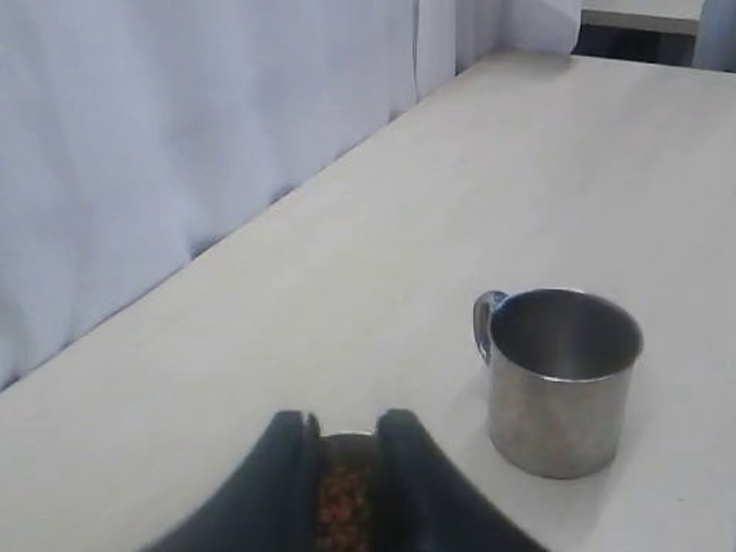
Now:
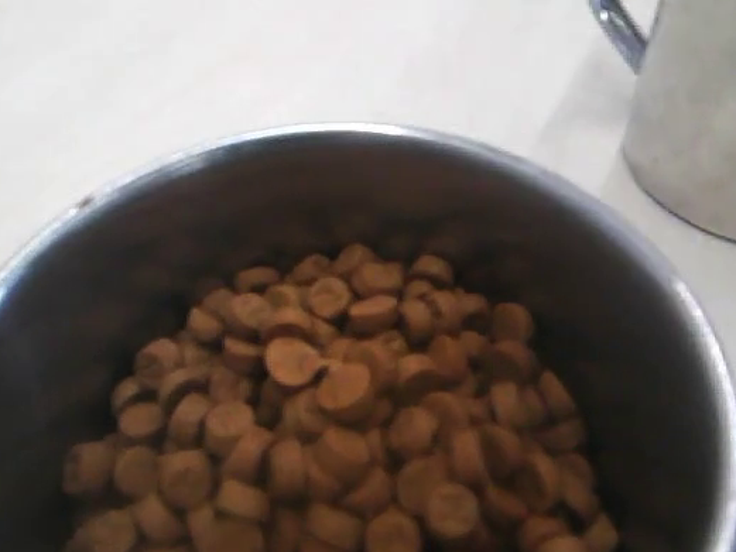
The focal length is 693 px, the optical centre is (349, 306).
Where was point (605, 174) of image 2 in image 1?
[477, 426]
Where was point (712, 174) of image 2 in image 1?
[507, 436]
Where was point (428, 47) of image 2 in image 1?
[411, 343]
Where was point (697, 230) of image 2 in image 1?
[509, 460]
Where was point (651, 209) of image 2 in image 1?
[492, 447]
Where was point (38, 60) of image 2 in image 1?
[213, 331]
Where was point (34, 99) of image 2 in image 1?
[211, 355]
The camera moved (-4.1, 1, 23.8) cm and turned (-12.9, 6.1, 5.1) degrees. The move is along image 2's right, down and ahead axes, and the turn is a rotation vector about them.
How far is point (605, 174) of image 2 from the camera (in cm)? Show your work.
In image 1: (477, 426)
Lens distortion: small
Without the rotation = (477, 426) rotated by (12.9, -6.1, -5.1) degrees = (404, 260)
Shift in x = 404 - 605 = -201 px
Pixels from centre = 404 - 349 = 55 px
Depth = (focal length * move right - pixels from centre * move ahead) / shift = (693 * (-4.1) - 55 * 23.8) / (-201) = (-2841.3 - 1309) / (-201) = -4150.3 / (-201) = 20.6 cm
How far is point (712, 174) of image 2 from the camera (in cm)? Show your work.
In image 1: (507, 436)
Lens distortion: small
Without the rotation = (507, 436) rotated by (12.9, -6.1, -5.1) degrees = (433, 267)
Shift in x = 433 - 712 = -279 px
Pixels from centre = 433 - 349 = 84 px
Depth = (focal length * move right - pixels from centre * move ahead) / shift = (693 * (-4.1) - 84 * 23.8) / (-279) = (-2841.3 - 1999.2) / (-279) = -4840.5 / (-279) = 17.3 cm
